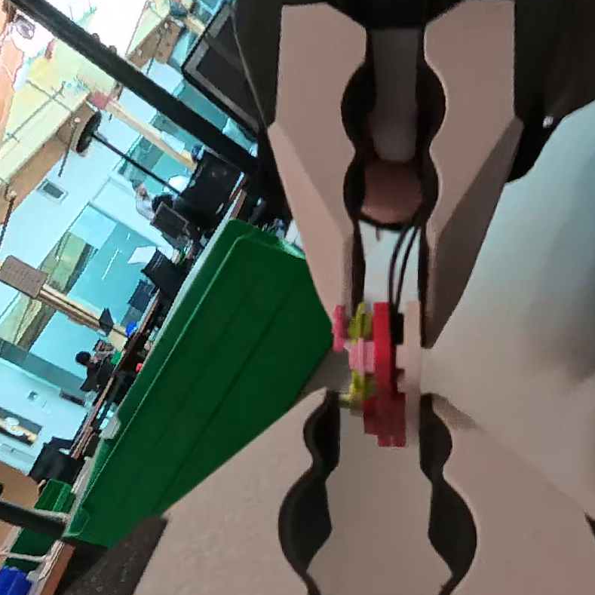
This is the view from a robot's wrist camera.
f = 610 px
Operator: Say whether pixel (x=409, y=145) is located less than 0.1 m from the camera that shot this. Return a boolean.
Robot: false
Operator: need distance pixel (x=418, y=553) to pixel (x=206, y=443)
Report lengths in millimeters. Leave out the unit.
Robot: 284
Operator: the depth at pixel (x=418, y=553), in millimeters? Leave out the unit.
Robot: 232
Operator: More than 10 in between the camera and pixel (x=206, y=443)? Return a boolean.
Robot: true
